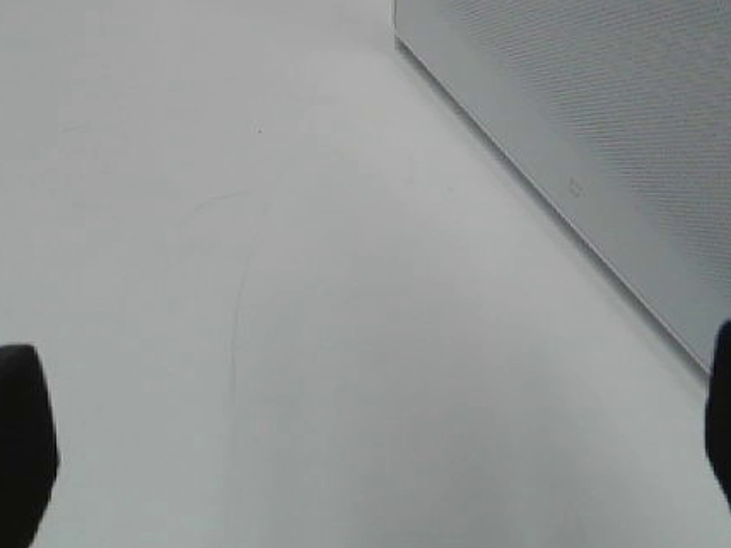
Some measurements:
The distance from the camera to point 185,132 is 48.2 centimetres.
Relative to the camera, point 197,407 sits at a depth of 37.5 centimetres.
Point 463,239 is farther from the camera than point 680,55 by 11.7 centimetres.
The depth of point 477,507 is 34.8 centimetres.
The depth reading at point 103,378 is 38.4 centimetres.
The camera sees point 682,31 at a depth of 31.0 centimetres.
